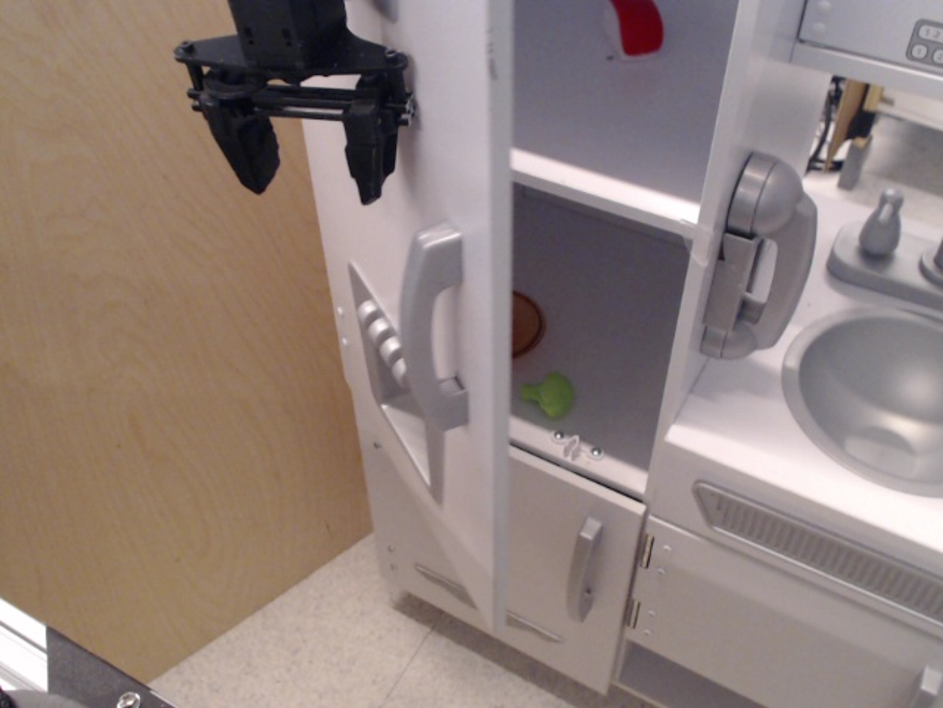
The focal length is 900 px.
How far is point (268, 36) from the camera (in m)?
0.350
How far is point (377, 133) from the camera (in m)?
0.371
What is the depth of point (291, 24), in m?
0.343
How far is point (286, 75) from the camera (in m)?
0.360
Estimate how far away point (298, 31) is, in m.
0.346
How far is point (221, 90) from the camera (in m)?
0.381
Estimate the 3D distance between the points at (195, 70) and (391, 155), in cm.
9.1
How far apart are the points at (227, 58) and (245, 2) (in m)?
0.035
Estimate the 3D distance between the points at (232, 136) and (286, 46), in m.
0.057
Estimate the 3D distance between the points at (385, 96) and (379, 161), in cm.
2.7
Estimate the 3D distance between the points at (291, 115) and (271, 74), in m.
0.027
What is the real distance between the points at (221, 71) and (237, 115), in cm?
2.0
